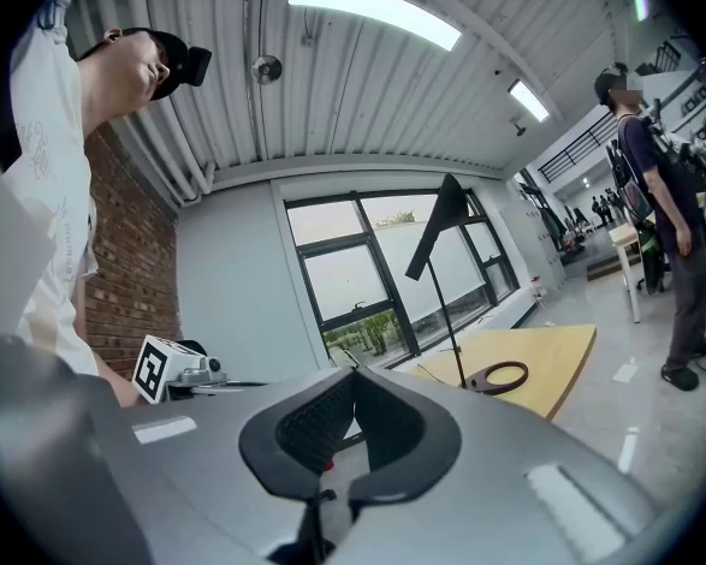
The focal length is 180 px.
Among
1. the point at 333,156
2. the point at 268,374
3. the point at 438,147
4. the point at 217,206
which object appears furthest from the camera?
the point at 438,147

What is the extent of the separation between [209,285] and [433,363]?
69.57 inches

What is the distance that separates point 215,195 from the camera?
5.138ft

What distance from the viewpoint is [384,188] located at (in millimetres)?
2397

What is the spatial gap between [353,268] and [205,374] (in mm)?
1897

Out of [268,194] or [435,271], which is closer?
[268,194]

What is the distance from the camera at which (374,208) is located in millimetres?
2353

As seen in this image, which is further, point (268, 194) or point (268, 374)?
point (268, 194)

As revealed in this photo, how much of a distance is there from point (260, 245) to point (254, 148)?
106.4cm

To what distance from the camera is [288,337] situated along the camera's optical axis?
1436 mm

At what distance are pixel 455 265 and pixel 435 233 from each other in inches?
93.65

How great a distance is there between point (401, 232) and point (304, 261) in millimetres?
1324

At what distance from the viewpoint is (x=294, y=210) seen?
2.072 metres

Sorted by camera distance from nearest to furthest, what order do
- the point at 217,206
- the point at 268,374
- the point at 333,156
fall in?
1. the point at 268,374
2. the point at 217,206
3. the point at 333,156

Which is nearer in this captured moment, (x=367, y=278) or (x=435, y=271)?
(x=367, y=278)

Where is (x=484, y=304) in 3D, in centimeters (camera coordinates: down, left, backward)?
(36.4, -207.9, -251.0)

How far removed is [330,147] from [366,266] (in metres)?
1.458

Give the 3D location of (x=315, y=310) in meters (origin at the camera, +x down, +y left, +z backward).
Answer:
(0.285, 0.375, -1.797)

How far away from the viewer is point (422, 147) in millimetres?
2145

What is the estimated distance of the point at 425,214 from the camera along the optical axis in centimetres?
257.9

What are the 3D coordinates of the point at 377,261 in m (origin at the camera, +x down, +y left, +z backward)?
(-0.246, -0.281, -2.095)

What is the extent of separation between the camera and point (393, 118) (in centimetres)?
159.4

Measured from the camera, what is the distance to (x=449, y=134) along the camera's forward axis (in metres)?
1.952
